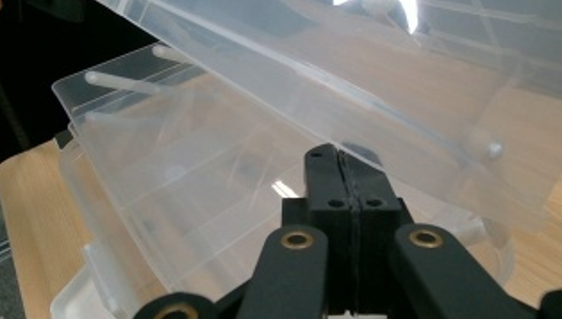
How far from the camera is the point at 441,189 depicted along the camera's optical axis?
0.279 ft

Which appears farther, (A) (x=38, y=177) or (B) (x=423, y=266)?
(A) (x=38, y=177)

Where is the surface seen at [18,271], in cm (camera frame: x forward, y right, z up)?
(38.3, -24.7, -10.6)

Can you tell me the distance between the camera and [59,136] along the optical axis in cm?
54.9

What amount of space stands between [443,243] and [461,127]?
0.04m

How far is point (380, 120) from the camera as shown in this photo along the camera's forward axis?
8.8 cm

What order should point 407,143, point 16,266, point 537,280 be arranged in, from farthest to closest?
point 16,266 → point 537,280 → point 407,143

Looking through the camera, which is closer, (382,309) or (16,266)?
(382,309)

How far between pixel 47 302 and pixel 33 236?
0.10 metres

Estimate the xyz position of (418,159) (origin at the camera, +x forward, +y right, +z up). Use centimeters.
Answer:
(8.5, 3.1, 0.0)

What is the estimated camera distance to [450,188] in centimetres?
8.6

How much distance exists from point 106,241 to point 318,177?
0.714 ft

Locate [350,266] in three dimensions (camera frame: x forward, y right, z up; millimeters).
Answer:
(79, 14, -22)

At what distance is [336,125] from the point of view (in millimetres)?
94

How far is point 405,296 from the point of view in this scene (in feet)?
0.22

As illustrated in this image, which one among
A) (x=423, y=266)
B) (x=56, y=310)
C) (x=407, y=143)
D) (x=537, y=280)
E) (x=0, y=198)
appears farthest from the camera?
(x=0, y=198)

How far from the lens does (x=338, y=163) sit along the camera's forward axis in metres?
0.10

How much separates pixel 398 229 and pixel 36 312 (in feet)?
1.23

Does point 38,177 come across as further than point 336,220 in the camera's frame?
Yes

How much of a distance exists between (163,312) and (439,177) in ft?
0.20

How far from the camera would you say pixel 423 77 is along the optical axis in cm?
9.3

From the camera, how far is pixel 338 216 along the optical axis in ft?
0.26

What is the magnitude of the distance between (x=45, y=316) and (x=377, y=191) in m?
0.36
